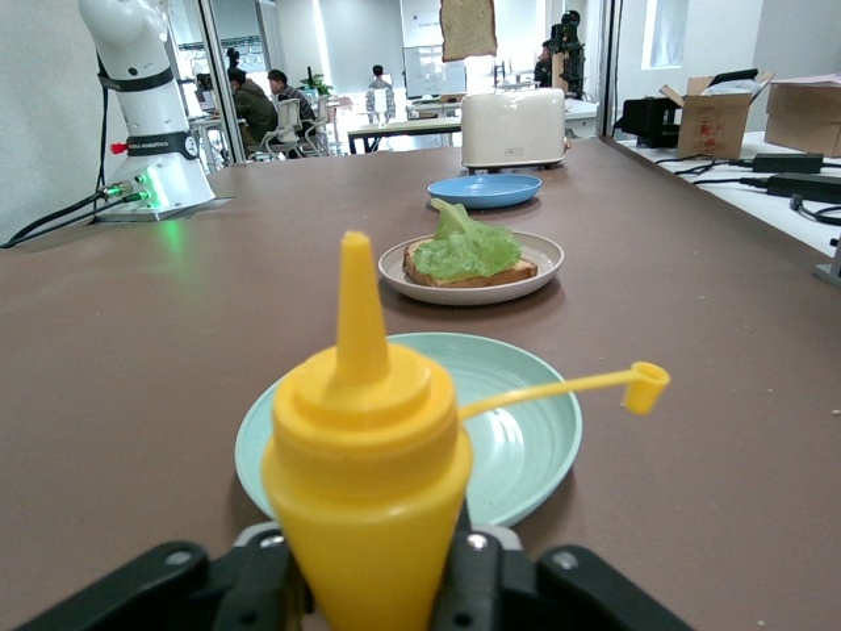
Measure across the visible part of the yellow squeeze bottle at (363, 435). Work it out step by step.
Physical span ≈ 3.8 cm
Edges: (273, 413), (471, 462)
Apparent span = √((471 − 273)² + (462 − 413)²) = 204 px
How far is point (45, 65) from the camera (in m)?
1.072
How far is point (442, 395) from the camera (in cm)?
9.1
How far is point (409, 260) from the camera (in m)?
0.555
